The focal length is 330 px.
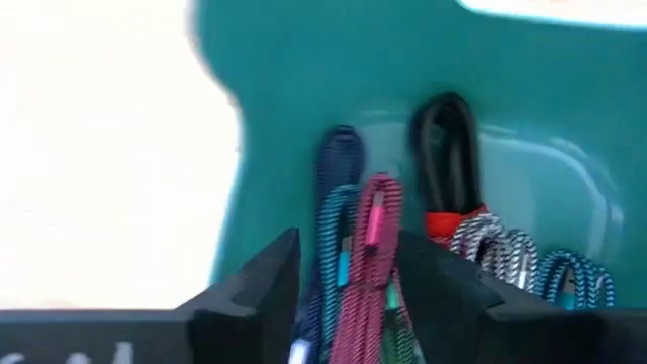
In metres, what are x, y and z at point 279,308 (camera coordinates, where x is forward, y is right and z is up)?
(0.073, -0.009, -0.028)

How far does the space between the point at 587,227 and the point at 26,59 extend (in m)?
0.369

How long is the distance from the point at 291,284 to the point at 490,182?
0.129m

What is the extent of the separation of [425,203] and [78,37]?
0.259 meters

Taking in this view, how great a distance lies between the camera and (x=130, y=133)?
216mm

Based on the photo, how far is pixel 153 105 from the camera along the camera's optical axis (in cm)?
21.5

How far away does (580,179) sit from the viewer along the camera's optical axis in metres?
0.162

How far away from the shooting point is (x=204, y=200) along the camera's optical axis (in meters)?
0.204

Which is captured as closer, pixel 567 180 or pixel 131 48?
pixel 567 180

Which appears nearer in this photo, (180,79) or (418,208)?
(418,208)

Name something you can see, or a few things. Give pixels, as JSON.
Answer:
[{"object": "magenta cable", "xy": [373, 235]}]

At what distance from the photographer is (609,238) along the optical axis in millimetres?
157

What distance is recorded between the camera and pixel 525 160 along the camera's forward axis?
0.166 meters

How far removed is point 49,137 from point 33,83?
0.044m

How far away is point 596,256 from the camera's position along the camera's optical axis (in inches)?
6.24

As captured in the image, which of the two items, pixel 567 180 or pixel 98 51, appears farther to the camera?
pixel 98 51

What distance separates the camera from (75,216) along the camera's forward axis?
21.8cm

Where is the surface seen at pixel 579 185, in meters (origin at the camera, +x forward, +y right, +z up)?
(0.162, 0.129, -0.001)
